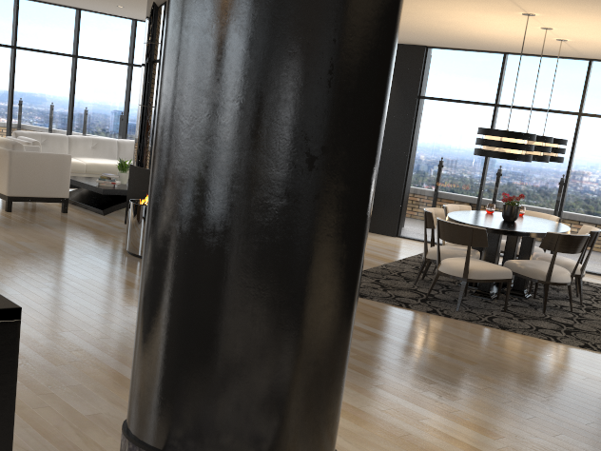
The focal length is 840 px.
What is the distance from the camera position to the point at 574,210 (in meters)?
11.5

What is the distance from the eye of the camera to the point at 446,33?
34.1ft

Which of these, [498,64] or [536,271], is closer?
[536,271]

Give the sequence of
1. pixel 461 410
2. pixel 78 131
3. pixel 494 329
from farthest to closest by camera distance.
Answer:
1. pixel 78 131
2. pixel 494 329
3. pixel 461 410

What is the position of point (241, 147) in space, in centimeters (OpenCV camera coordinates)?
(-22, -28, 305)

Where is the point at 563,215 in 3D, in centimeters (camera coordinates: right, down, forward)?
(351, -12, 1152)

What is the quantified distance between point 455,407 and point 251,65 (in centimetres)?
284

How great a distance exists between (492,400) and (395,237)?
286 inches

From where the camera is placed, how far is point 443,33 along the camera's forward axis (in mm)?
10428

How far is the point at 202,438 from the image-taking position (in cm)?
320

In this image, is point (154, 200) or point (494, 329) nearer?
point (154, 200)

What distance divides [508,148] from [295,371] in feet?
17.2

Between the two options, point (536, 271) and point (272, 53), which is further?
point (536, 271)

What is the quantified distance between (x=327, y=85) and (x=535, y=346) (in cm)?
448

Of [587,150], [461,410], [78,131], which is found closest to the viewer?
[461,410]

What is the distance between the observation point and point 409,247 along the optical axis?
11589 millimetres

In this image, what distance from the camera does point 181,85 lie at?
313 centimetres

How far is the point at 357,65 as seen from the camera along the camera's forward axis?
307 cm

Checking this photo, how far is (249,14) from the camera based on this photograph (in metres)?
3.00

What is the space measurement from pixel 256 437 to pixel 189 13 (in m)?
1.60

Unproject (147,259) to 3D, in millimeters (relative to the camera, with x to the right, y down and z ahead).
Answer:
(-603, 133, 3288)

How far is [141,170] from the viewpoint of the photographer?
10072mm

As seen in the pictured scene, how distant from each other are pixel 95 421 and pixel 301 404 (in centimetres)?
133
